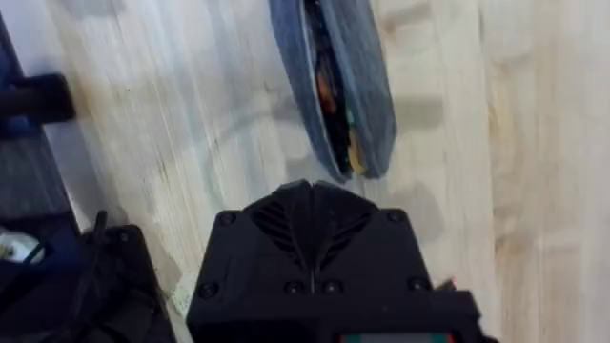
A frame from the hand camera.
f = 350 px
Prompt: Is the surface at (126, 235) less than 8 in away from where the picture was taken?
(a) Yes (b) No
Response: b

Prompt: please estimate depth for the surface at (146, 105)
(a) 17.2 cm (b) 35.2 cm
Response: b

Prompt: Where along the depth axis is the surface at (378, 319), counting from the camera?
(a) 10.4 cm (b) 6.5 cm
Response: a

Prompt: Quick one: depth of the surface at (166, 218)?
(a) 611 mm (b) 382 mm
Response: b

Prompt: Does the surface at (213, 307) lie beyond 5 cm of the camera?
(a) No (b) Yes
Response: b

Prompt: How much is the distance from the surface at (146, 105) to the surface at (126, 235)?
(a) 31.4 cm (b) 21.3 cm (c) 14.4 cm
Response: c

